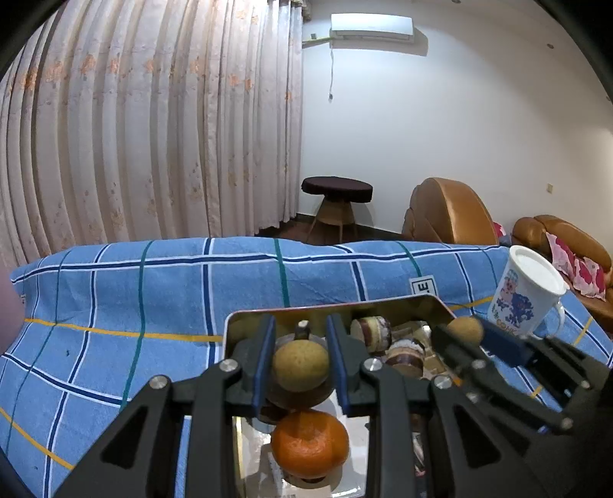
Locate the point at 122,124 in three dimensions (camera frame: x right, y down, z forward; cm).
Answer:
(-79.4, -61.6, 68.7)

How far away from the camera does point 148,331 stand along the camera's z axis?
7.78 inches

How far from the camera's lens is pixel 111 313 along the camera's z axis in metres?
0.196

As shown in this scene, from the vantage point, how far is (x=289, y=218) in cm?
242.1

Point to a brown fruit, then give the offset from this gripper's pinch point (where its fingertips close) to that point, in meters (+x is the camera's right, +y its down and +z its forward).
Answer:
(301, 367), offset (0.001, 0.011, -0.036)

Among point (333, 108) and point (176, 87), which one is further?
point (333, 108)

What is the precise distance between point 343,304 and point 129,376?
208mm

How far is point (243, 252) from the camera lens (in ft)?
0.775

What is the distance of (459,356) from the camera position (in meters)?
0.096

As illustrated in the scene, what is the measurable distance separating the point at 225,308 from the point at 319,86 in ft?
8.156

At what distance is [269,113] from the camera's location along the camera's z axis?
1622 millimetres

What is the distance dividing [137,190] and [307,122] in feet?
6.072

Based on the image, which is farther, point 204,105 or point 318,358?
point 204,105

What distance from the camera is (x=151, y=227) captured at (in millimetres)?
991

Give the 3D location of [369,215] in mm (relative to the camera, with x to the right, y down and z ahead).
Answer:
(730, -489, 2357)

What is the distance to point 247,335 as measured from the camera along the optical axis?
192mm

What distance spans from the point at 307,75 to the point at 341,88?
1.269ft

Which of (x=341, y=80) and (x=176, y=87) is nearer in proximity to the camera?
(x=176, y=87)
